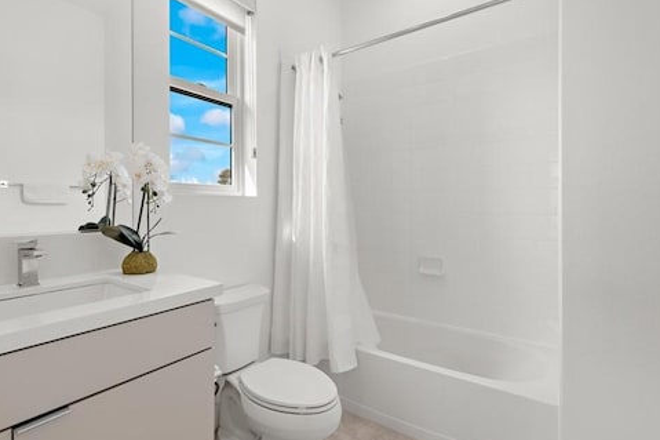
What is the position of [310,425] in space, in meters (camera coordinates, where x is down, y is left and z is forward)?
(0.74, 0.08, 1.37)

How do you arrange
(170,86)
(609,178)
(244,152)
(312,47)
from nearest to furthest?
1. (609,178)
2. (170,86)
3. (244,152)
4. (312,47)

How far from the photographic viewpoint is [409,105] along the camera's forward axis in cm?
257

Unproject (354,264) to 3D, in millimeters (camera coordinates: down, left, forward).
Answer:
(246, -131, 2128)

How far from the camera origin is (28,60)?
115cm

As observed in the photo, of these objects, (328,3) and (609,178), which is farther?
(328,3)

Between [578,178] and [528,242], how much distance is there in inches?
71.2

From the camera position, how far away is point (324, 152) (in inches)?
78.3

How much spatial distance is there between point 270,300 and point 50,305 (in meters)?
1.17

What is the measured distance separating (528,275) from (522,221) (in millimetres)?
310

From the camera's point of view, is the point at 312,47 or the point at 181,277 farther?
the point at 312,47

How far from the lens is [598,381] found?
0.62 m

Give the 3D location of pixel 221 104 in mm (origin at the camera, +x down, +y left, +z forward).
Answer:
(-632, 598, 1950)

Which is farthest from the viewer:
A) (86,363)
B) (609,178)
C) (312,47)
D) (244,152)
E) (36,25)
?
(312,47)

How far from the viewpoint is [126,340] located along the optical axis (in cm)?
92

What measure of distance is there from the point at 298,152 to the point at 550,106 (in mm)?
1434

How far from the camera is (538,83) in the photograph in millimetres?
2165

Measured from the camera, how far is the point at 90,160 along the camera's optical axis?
1188mm

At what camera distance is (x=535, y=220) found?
2.21 meters

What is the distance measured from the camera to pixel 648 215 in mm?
560

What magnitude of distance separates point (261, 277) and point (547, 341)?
5.34 feet

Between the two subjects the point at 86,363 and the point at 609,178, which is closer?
the point at 609,178

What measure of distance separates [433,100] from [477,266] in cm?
112
